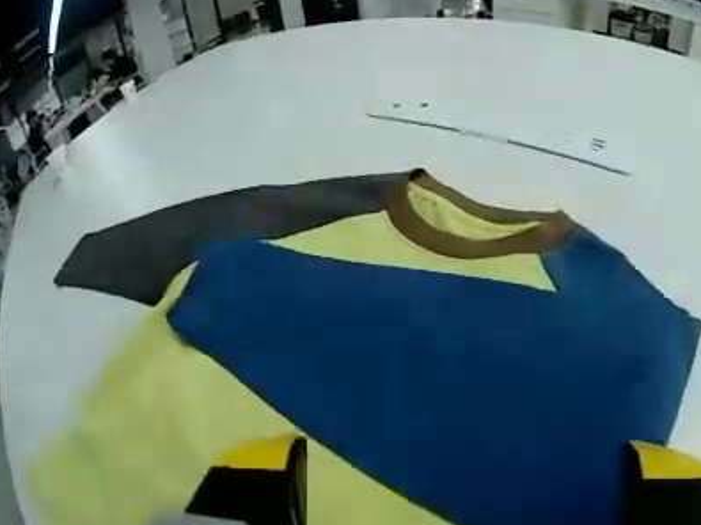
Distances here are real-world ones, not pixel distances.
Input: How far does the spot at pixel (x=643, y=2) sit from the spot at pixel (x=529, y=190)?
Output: 223.9 centimetres
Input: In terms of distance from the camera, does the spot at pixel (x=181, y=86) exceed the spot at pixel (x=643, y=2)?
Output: no
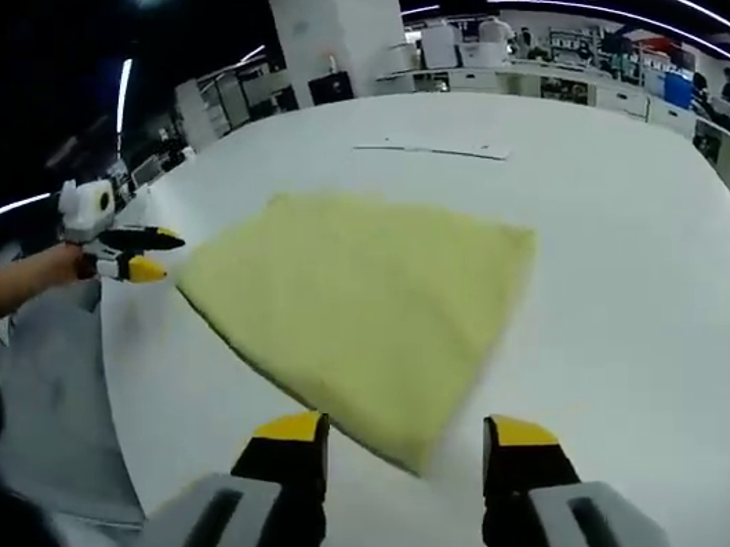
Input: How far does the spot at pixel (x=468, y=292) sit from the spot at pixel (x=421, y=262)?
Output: 5.2 centimetres
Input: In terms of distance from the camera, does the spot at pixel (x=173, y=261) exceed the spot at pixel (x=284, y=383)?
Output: yes
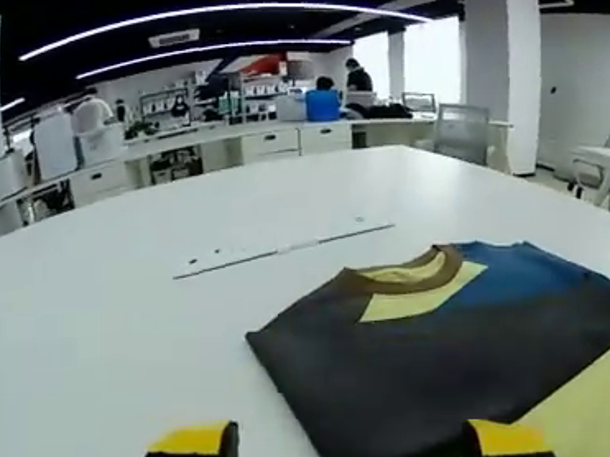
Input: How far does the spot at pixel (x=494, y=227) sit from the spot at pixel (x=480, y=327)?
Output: 24.7 centimetres
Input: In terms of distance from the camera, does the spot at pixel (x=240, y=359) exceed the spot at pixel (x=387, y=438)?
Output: yes
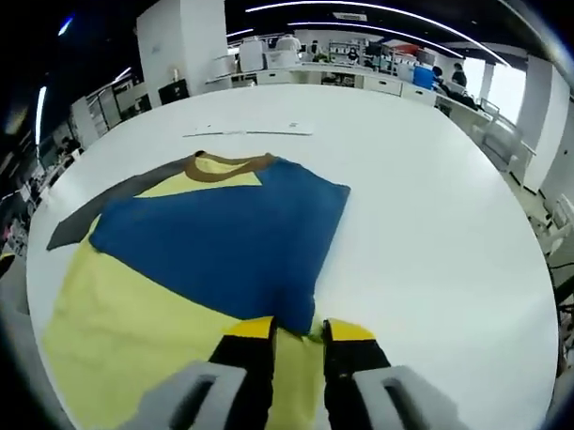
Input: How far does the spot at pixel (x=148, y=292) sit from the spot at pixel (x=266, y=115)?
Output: 41.1 centimetres
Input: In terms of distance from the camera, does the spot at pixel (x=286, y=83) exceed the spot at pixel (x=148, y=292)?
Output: yes
